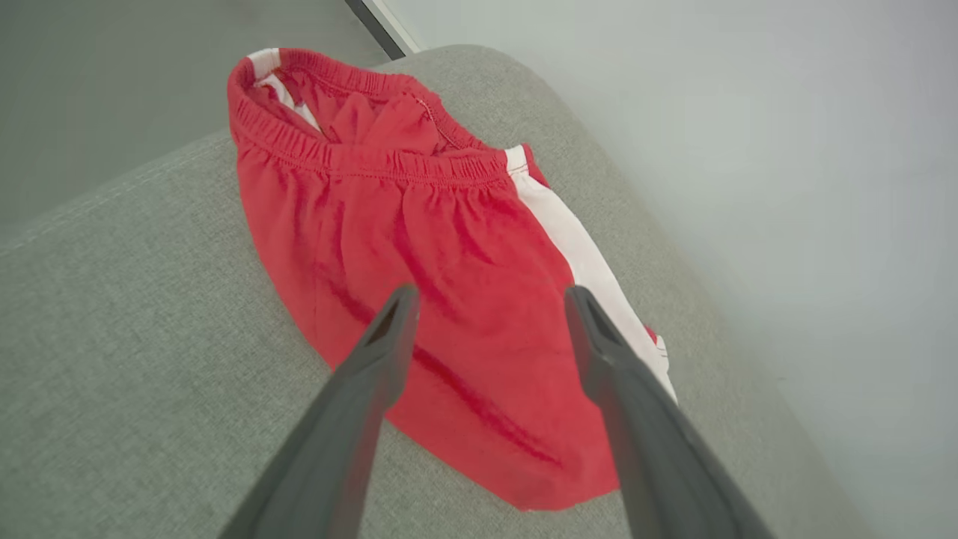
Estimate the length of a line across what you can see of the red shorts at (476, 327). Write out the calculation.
Actual span ~ 28.4 cm
Opposite edges: (283, 48), (593, 497)
Span in pixels = sqrt((593 - 283)**2 + (497 - 48)**2) = 546 px
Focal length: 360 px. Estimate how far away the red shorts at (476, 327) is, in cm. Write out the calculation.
Depth = focal length * actual span / span in pixels = 360 * 28.4 / 546 = 18.7 cm
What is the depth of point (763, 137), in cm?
34.1
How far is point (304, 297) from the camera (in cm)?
15.8
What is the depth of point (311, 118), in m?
0.182
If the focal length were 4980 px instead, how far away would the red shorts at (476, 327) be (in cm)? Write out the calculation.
Depth = focal length * actual span / span in pixels = 4980 * 28.4 / 546 = 259.0 cm
